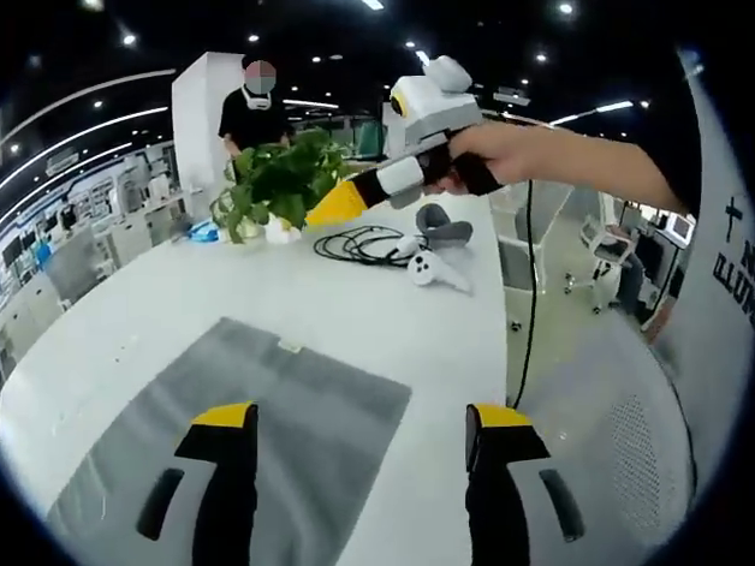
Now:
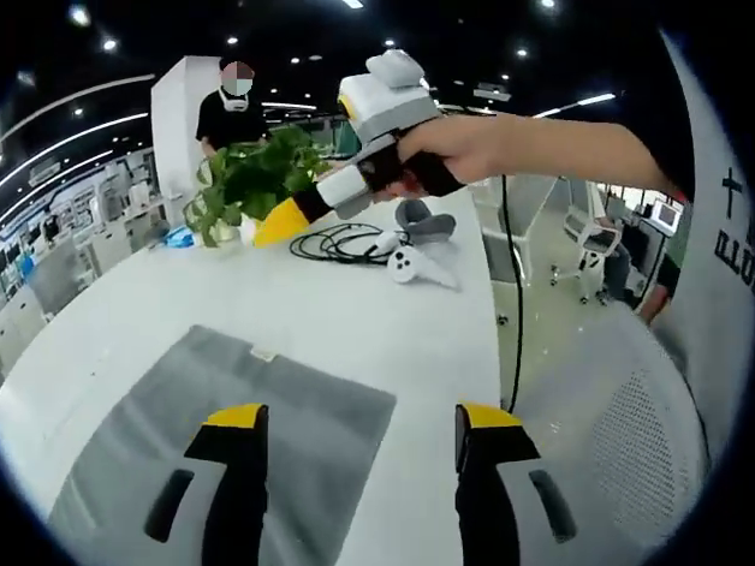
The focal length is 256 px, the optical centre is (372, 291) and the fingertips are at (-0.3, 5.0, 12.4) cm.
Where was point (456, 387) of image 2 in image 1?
[466, 385]
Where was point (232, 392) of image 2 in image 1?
[259, 380]
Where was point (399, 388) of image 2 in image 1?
[414, 382]
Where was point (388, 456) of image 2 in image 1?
[403, 444]
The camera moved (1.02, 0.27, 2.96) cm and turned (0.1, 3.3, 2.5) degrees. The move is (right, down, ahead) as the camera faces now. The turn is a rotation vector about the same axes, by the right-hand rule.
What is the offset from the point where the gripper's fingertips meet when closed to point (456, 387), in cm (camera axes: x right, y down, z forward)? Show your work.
Match in image 1: (466, 385)
Lens distortion: small
Corrected for the turn = (466, 385) rotated by (-0.1, -3.3, -2.5) degrees = (454, 380)
Parallax in y = 380 − 387 = -7 px, too small to triangulate
Depth ≈ 26.6 cm
Right of the camera ≈ 9.6 cm
Down from the camera ≈ 11.0 cm
Offset = (right, down, depth) − fingertips = (9.6, 11.0, 26.6) − (-0.3, 5.0, 12.4) = (9.9, 6.0, 14.2) cm
Between the fingers? no
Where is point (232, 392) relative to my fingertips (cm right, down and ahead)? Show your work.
Match in image 1: (259, 380)
Lens distortion: too large to triangulate
Depth ≈ 25.3 cm
Right of the camera ≈ -16.6 cm
Down from the camera ≈ 12.0 cm
Offset = (right, down, depth) − fingertips = (-16.6, 12.0, 25.3) − (-0.3, 5.0, 12.4) = (-16.3, 7.0, 12.9) cm
Between the fingers? no
